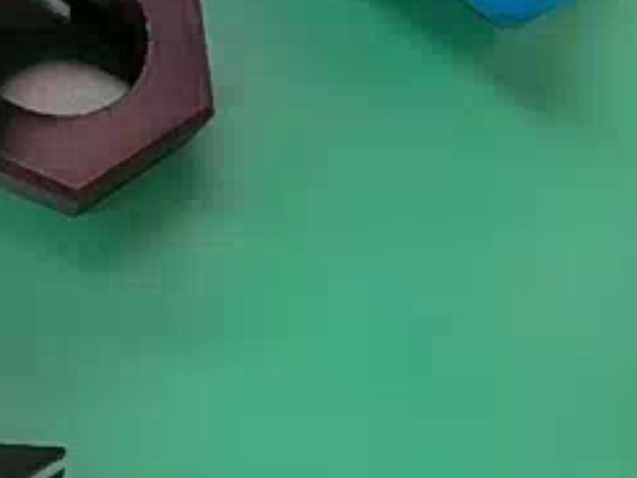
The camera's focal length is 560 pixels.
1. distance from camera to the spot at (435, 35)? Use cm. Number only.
27.4
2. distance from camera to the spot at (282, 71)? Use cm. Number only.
24.1
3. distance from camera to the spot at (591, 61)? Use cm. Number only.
31.8
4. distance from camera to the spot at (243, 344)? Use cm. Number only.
22.7
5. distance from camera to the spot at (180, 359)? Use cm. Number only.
21.7
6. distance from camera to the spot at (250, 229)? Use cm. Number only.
23.1
